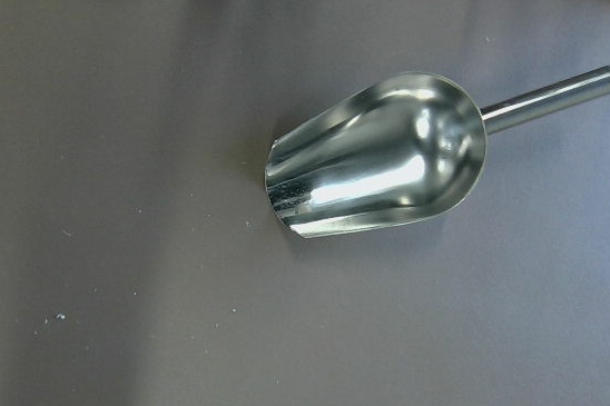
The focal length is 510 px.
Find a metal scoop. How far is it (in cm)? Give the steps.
Location: (379, 159)
Edges: (411, 73), (470, 190)
Size in pixels = sqrt((470 - 411)**2 + (190 - 73)**2) = 131 px
True size ~ 8.7 cm
Depth = focal length * true size / size in pixels = 510 * 8.7 / 131 = 33.9 cm
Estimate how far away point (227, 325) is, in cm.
36.9
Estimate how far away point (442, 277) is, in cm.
38.5
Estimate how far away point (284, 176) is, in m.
0.358
